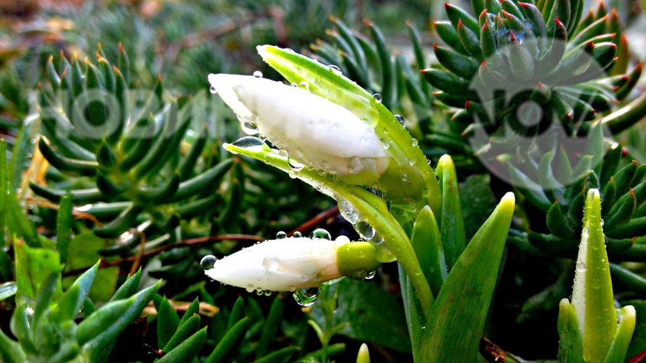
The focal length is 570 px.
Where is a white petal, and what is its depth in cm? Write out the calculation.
Location: (304, 124)
Edges: (209, 77), (387, 165)
Apparent size = sqrt((387 - 209)**2 + (165 - 77)**2) = 199 px
True size ~ 1.9 cm
Distance from the camera = focal length * true size / apparent size = 570 * 1.9 / 199 = 5.4 cm
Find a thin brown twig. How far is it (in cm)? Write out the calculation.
Location: (171, 246)
Edges: (62, 274), (262, 238)
Apparent size = sqrt((262 - 62)**2 + (274 - 238)**2) = 203 px
True size ~ 2.9 cm
Distance from the camera = focal length * true size / apparent size = 570 * 2.9 / 203 = 8.1 cm
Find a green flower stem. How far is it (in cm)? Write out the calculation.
Location: (366, 209)
Edges: (225, 143), (433, 300)
Apparent size = sqrt((433 - 225)**2 + (300 - 143)**2) = 261 px
True size ~ 2.6 cm
Distance from the camera = focal length * true size / apparent size = 570 * 2.6 / 261 = 5.7 cm
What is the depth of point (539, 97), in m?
0.07
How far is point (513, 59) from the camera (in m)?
0.07
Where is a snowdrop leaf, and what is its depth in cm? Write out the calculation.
Location: (370, 115)
Edges: (262, 45), (440, 197)
Apparent size = sqrt((440 - 262)**2 + (197 - 45)**2) = 234 px
True size ~ 2.4 cm
Distance from the camera = focal length * true size / apparent size = 570 * 2.4 / 234 = 5.8 cm
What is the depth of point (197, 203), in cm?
8.6
